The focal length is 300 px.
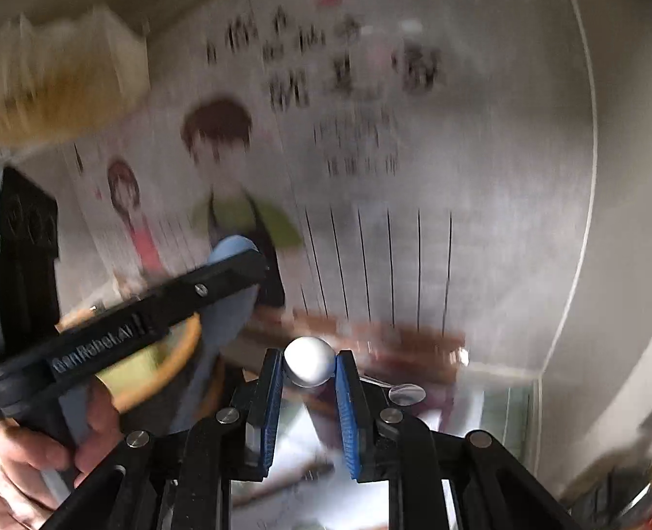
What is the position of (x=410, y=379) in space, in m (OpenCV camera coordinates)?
(0.152, 0.202, 0.488)

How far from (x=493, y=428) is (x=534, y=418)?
0.227ft

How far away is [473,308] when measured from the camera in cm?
38.8

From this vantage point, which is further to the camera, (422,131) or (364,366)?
(364,366)

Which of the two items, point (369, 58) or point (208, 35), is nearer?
point (369, 58)

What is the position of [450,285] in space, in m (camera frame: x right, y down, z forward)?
(0.173, 0.026, 0.388)

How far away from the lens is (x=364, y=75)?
0.295 metres

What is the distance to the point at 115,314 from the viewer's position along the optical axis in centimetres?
7.9

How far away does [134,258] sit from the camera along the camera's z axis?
78.8 cm

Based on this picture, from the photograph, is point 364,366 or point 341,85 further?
point 364,366

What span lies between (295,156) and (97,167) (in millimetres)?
683

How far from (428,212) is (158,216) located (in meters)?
0.579

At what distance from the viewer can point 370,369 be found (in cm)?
52.1

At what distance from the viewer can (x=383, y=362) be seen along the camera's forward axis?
1.666ft

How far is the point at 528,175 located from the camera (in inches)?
10.65

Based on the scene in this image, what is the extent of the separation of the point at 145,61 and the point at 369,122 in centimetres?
39.7

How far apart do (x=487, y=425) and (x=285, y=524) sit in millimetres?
342

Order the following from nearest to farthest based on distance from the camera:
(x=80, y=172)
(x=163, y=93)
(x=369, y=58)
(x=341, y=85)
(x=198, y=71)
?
(x=369, y=58) < (x=341, y=85) < (x=198, y=71) < (x=163, y=93) < (x=80, y=172)

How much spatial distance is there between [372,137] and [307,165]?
101 mm

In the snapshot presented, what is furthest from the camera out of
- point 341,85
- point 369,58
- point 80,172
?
point 80,172

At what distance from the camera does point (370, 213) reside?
0.390m

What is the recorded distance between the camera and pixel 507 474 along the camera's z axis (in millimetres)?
49

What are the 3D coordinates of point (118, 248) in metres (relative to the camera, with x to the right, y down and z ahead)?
(-0.685, -0.065, 0.819)
